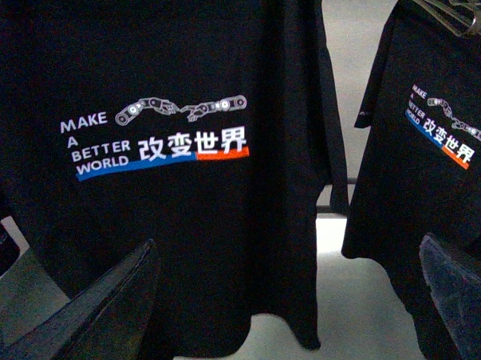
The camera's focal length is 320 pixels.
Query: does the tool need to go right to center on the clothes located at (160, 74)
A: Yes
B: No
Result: B
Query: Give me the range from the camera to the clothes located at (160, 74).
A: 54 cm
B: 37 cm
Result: B
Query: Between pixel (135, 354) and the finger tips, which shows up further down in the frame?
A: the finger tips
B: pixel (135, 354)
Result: B
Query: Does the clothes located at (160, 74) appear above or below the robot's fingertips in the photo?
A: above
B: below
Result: A
